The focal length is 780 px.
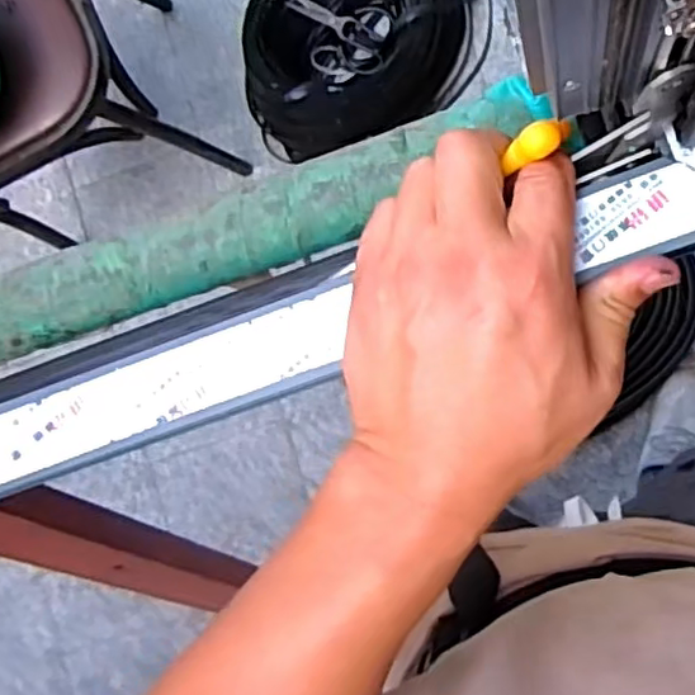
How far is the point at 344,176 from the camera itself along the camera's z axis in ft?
1.42

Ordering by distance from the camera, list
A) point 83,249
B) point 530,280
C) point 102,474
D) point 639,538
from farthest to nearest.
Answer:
point 102,474 → point 83,249 → point 639,538 → point 530,280

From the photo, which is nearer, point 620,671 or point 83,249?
point 620,671

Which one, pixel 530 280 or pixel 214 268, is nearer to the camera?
pixel 530 280

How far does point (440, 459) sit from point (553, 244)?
9.6cm

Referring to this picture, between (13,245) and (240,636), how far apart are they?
160.1cm

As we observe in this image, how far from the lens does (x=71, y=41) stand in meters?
1.28

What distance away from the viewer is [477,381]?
0.30m

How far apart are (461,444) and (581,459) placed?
1211 mm

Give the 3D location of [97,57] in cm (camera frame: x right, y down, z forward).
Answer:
(-37.7, -45.7, 128.0)

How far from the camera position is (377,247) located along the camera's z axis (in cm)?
32.5

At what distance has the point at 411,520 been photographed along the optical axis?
314 millimetres

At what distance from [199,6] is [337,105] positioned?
1.475 feet

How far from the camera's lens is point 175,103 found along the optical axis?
5.528ft

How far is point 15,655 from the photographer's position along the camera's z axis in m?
1.82

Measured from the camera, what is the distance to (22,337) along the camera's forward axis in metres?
0.51

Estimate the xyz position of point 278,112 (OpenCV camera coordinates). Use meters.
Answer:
(-0.124, -0.458, 1.528)

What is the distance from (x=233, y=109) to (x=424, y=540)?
148.8 cm

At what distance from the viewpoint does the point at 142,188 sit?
1726mm

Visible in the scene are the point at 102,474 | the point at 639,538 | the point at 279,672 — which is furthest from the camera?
the point at 102,474

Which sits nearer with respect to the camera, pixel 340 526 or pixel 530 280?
pixel 530 280

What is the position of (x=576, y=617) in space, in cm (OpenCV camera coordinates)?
(10.8, 12.4, 36.2)

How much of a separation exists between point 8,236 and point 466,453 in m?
1.62
